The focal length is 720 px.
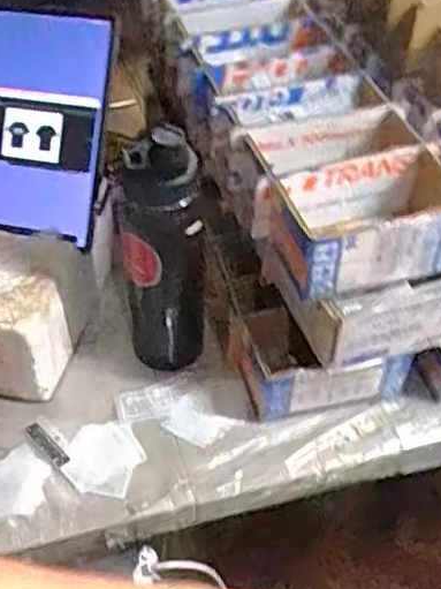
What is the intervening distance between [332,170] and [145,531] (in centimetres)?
37.6

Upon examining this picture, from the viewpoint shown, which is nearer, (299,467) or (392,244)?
(392,244)

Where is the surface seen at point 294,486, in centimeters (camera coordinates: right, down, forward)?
(7.1, 18.7, 70.3)

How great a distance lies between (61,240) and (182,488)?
0.293 meters

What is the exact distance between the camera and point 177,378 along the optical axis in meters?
0.776

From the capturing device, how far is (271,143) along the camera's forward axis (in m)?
0.712

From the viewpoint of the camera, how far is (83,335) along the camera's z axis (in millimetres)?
817

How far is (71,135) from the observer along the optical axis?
30.59 inches

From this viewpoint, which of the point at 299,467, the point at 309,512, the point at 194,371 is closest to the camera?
the point at 299,467

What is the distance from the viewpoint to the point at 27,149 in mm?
785

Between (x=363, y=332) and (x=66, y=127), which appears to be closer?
(x=363, y=332)

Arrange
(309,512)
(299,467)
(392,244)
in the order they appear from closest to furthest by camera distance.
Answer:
(392,244), (299,467), (309,512)

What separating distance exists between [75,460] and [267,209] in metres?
0.308

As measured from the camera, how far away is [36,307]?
69.3 cm

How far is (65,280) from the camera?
0.787 m

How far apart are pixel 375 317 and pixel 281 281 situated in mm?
135

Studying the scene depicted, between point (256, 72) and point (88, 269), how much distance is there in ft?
0.942

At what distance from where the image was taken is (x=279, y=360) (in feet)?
2.569

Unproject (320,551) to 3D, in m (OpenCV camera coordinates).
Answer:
(0.194, 0.500, 1.413)

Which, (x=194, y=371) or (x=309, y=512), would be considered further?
(x=309, y=512)

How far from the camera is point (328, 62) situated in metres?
0.819

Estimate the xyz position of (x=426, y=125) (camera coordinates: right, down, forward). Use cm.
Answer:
(20.5, -16.8, 72.7)

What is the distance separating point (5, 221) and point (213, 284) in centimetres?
24.6
